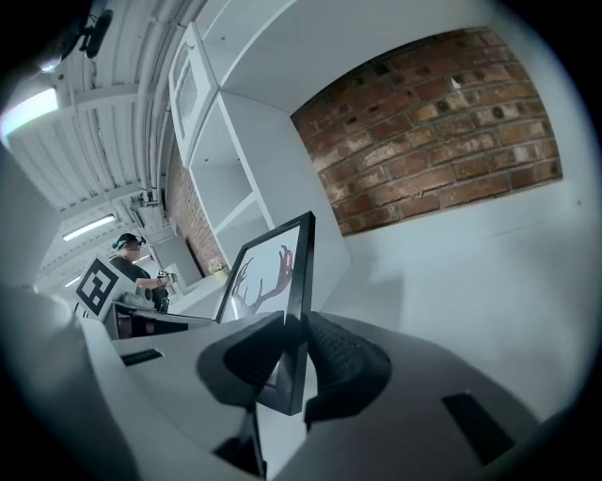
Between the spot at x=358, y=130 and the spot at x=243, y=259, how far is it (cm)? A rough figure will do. 46 centimeters.
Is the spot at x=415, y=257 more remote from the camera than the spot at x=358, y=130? No.
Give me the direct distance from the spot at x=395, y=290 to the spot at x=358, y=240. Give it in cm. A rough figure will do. 19 centimeters.
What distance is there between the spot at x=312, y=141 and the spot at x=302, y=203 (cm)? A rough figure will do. 30 centimeters.
